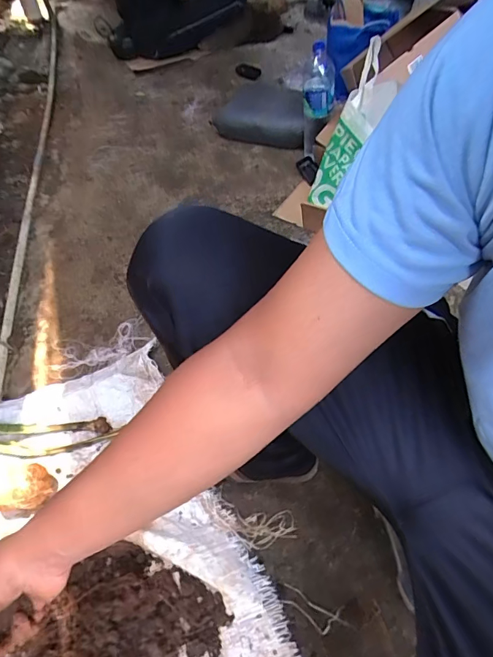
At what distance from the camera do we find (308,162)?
3.851 ft

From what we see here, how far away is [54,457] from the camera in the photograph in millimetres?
802

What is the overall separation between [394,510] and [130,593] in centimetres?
43.1

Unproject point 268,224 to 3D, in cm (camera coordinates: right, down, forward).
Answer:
(5.7, -26.7, 109.8)

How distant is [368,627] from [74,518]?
48.2 cm

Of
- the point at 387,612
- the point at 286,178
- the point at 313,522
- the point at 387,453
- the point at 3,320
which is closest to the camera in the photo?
the point at 387,453

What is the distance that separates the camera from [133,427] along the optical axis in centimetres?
37.1

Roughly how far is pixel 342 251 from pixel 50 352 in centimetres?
84.3

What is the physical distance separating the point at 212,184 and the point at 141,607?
36.30 inches

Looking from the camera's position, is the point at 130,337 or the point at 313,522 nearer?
the point at 313,522

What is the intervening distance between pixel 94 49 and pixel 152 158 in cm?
94.9

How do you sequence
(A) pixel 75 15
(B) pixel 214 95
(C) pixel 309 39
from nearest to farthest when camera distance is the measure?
1. (B) pixel 214 95
2. (C) pixel 309 39
3. (A) pixel 75 15

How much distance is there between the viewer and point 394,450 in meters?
0.416

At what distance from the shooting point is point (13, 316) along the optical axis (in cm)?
101.2

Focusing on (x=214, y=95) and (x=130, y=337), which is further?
(x=214, y=95)

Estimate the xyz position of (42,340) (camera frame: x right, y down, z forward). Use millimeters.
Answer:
(-464, 27, 978)

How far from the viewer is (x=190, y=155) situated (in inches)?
50.82

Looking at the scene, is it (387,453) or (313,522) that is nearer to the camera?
(387,453)

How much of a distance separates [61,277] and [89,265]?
7.6 centimetres

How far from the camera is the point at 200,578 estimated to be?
654 mm

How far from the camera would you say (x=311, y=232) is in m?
1.055

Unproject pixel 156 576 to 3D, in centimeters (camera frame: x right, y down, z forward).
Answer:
(-13.8, 38.2, 66.2)

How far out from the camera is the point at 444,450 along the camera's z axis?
408 mm
